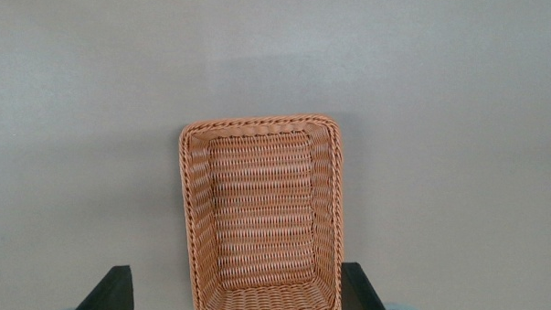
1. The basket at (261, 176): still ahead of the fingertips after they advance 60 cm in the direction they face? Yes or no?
no
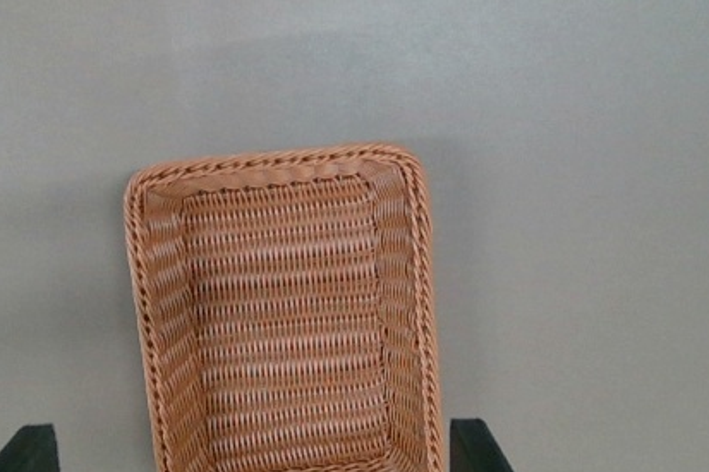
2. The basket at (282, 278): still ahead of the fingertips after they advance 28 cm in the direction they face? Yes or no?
yes
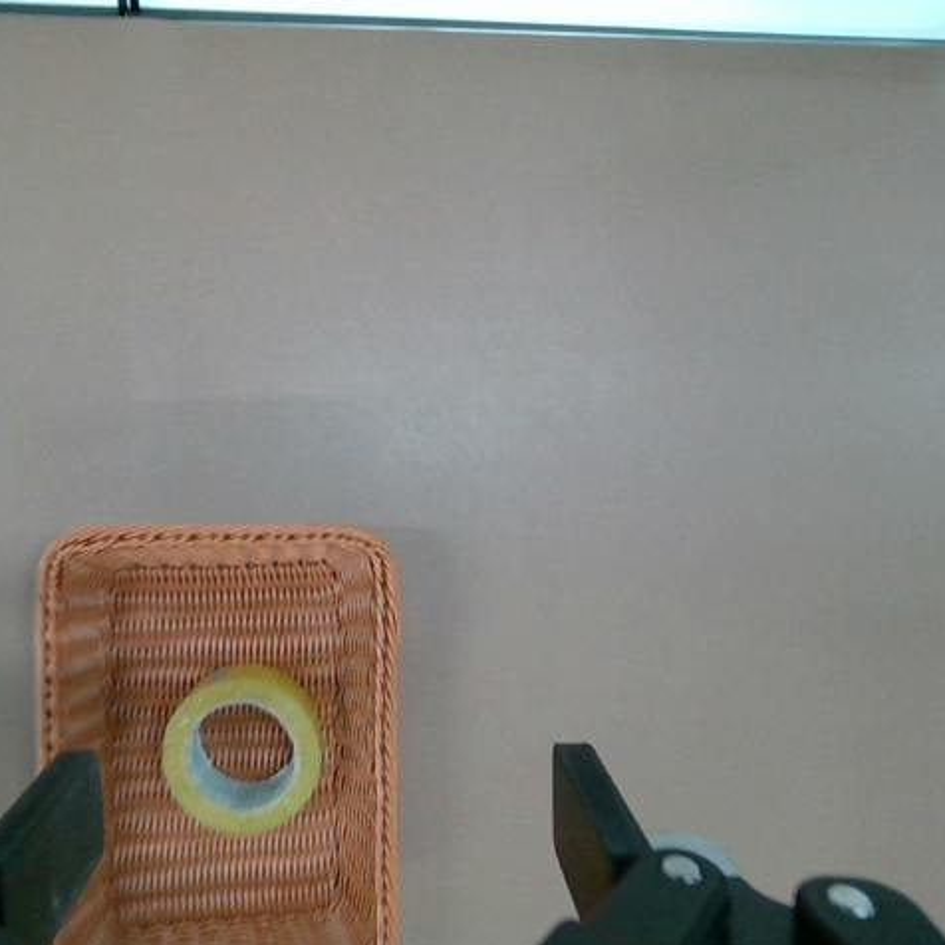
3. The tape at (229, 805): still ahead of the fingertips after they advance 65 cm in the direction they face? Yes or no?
no
